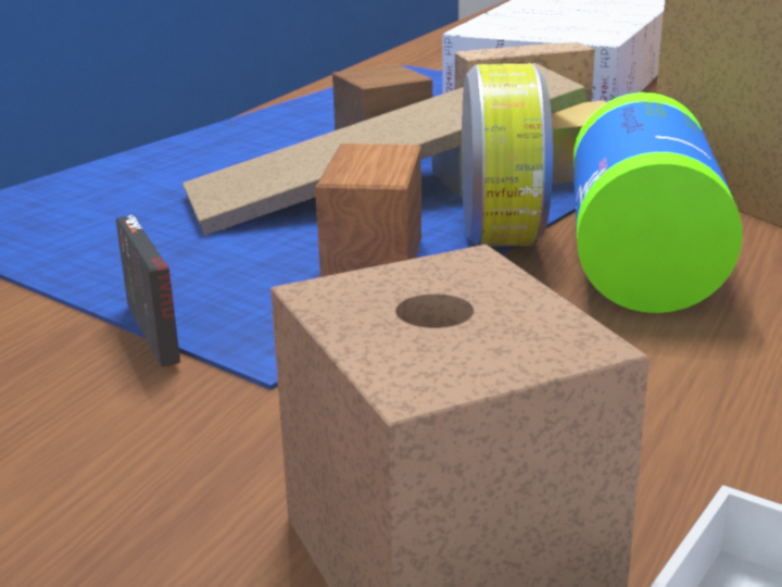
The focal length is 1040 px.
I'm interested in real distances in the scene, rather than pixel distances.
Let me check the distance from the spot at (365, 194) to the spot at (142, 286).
10 centimeters.
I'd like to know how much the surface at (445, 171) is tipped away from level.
90°.
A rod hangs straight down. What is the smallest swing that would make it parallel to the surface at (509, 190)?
2°.
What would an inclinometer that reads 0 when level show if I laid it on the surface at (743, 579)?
0°.
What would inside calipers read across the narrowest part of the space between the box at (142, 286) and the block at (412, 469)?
11 centimeters.
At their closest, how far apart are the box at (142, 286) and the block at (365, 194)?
7 centimeters.
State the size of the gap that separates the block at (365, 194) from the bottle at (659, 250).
7 centimeters.
